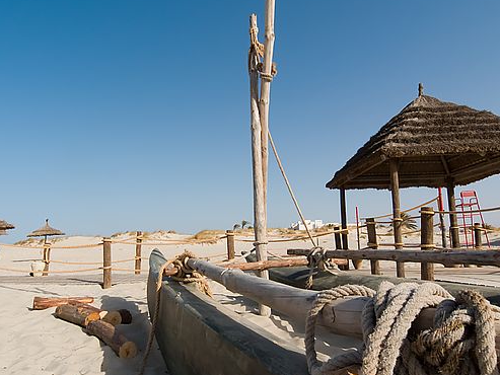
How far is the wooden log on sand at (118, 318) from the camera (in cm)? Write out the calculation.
Edge pixels: (100, 318), (132, 316)
Real span ≈ 37.7 cm
Span in the image = √((132 − 100)² + (318 − 316)²) = 32 px
Focal length ≈ 360 px
Depth = focal length × real span ÷ span in the image = 360 × 37.7 ÷ 32 = 424.1 cm
